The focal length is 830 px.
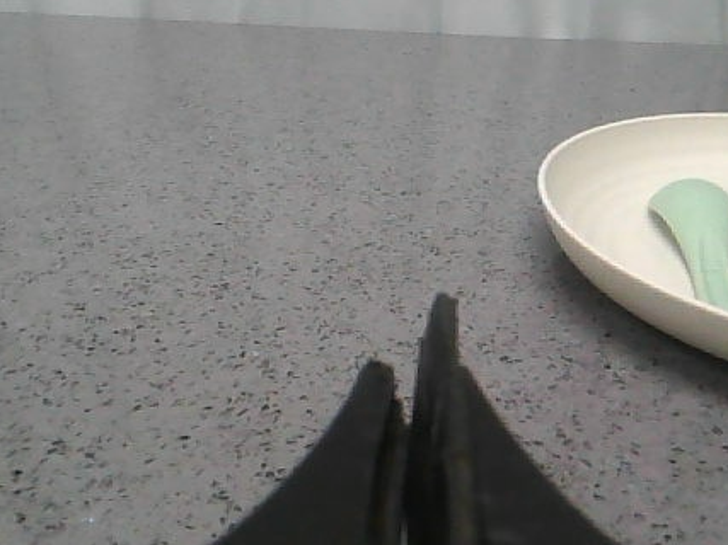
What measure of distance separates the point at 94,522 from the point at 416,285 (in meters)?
0.147

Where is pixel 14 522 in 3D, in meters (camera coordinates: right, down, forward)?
(-0.084, 0.060, 0.214)

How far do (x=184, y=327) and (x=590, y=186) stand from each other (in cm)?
19.1

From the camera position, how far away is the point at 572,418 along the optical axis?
0.247m

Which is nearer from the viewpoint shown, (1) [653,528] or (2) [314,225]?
(1) [653,528]

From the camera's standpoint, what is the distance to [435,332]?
0.126 metres

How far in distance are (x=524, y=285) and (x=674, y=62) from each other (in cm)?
41.4

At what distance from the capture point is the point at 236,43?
0.682 meters

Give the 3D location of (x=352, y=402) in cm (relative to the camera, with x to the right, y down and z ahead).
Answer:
(-0.1, 1.7, 11.0)

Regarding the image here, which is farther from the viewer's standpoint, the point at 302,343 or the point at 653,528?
the point at 302,343

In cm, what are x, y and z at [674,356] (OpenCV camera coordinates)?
(10.4, 2.8, 27.7)

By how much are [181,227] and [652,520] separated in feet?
0.761

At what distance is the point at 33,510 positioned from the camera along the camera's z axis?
21.8 cm

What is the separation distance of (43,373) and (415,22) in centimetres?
54.6

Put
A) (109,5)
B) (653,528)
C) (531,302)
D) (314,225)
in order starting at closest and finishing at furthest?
(653,528) → (531,302) → (314,225) → (109,5)

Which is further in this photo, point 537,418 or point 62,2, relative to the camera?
point 62,2

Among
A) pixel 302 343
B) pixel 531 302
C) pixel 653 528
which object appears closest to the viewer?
pixel 653 528

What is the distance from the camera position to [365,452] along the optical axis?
0.094 metres

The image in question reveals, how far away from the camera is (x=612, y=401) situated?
0.255 metres

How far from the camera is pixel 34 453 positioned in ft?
0.777

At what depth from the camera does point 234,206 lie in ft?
1.269

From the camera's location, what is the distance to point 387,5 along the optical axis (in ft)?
2.387

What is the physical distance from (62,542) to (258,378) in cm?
7.6
